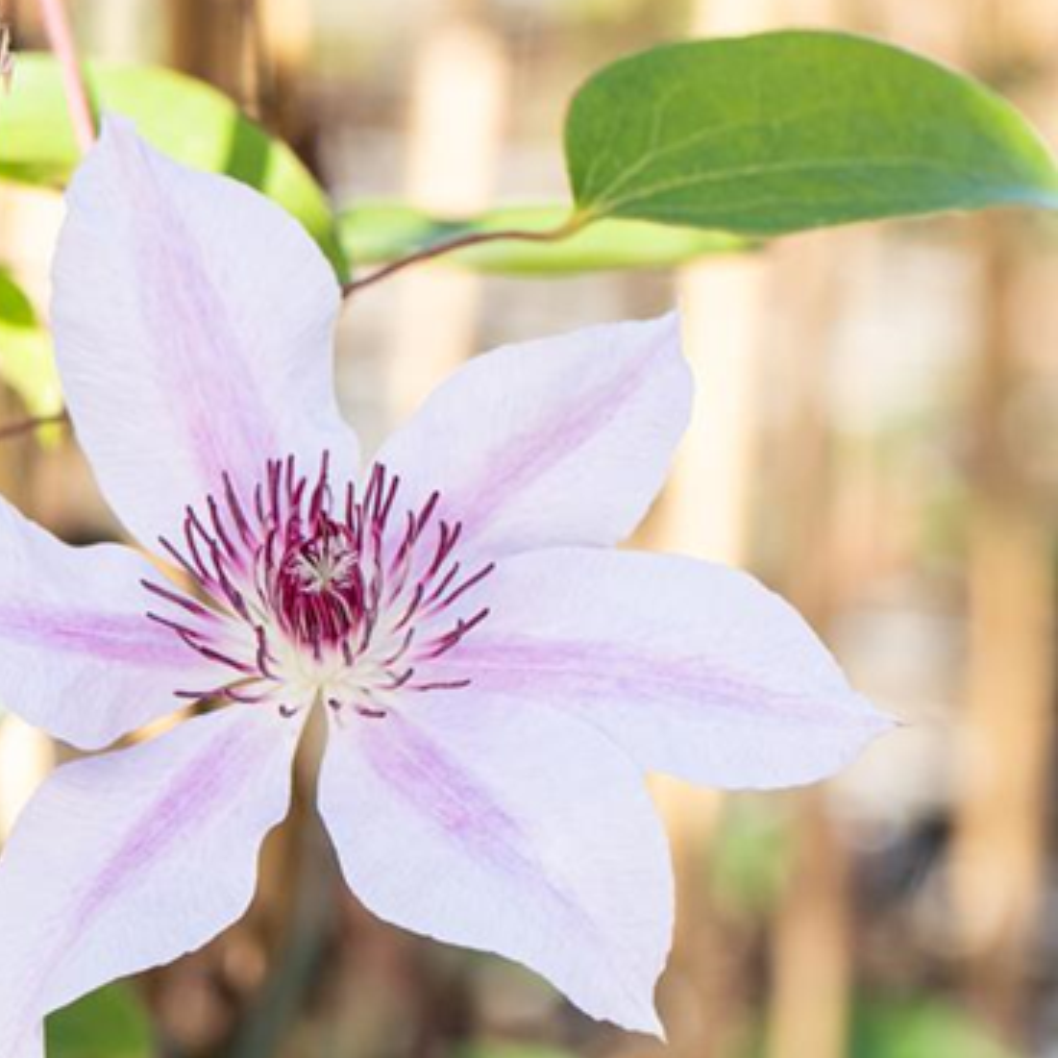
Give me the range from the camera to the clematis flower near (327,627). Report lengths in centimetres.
47.7

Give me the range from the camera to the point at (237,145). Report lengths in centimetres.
55.6

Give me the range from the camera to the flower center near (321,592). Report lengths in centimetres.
47.5

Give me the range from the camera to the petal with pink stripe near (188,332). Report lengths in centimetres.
47.3

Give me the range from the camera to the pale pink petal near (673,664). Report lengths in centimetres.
45.7

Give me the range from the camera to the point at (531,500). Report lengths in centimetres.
47.7

